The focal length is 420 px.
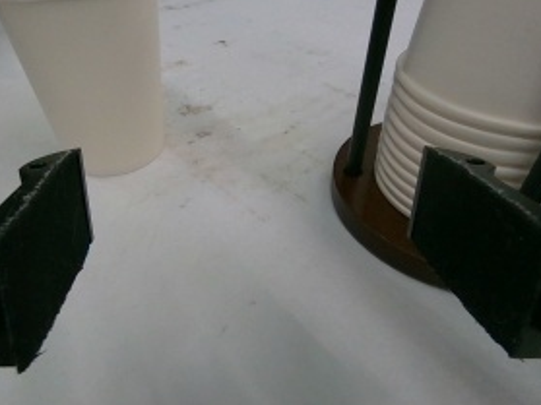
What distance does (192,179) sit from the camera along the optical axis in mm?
203

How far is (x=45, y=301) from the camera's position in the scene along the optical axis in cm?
7.9

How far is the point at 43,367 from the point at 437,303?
133 mm

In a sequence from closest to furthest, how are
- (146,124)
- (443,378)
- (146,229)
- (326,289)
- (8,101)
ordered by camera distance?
(443,378), (326,289), (146,229), (146,124), (8,101)

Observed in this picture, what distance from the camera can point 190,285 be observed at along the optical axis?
0.507 feet

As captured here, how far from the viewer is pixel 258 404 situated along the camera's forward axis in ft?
0.405

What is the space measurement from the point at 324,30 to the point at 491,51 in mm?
262

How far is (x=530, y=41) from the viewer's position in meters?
0.119

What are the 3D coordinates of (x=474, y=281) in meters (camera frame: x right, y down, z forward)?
(0.039, 0.015, 0.088)

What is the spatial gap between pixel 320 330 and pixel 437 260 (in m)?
0.055

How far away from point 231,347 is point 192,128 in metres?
0.140

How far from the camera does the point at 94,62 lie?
0.163 m

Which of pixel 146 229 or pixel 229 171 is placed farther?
pixel 229 171

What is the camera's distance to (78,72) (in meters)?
0.164

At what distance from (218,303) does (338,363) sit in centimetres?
4.4

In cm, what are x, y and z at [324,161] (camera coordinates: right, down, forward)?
(2.6, -2.0, 21.6)

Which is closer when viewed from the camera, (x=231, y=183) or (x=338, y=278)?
(x=338, y=278)

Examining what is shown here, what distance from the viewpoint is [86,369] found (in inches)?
5.03

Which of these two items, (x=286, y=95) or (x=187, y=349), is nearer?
(x=187, y=349)

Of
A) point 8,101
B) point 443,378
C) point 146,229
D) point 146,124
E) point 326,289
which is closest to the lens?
point 443,378

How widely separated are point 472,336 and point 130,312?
113 mm

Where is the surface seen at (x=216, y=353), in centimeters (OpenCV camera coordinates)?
(-1.8, 4.8, 13.5)

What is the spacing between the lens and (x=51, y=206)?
0.082 m
